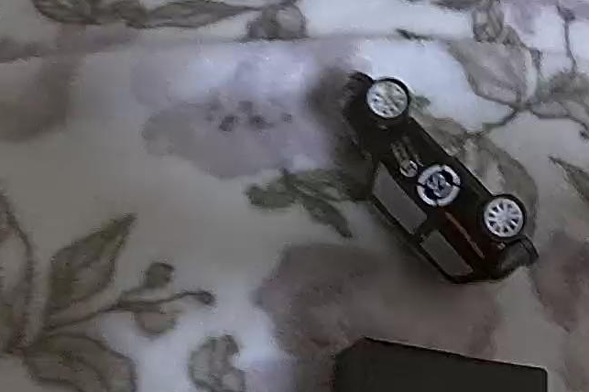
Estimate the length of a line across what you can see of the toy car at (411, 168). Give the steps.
True span ≈ 6.3 cm
Edge pixels: (345, 102), (514, 269)
Apparent span = √((514 - 345)² + (269 - 102)²) = 238 px
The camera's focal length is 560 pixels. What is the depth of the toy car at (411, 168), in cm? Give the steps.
Depth = focal length · true span / apparent span = 560 · 6.3 / 238 = 14.8 cm
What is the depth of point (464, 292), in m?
0.167
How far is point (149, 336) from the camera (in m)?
0.141
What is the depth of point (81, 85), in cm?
15.2
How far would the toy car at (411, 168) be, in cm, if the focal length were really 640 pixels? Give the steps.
Depth = focal length · true span / apparent span = 640 · 6.3 / 238 = 16.9 cm
